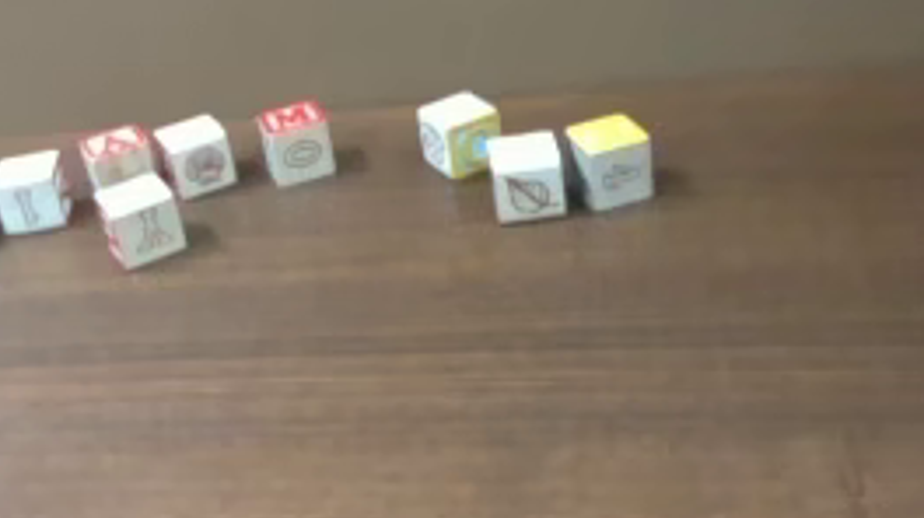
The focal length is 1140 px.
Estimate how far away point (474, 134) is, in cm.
54.5
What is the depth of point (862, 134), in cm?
54.2
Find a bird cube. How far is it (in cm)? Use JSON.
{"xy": [456, 120], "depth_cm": 54.4}
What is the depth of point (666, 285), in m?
0.451
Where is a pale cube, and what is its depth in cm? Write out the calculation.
Pixel: (526, 155)
Endpoints: (522, 133), (532, 217)
Apparent size = √((532 - 522)² + (217 - 133)²) = 85 px
Actual size ≈ 3.7 cm
Depth = focal length · actual size / apparent size = 1140 · 3.7 / 85 = 49.6 cm
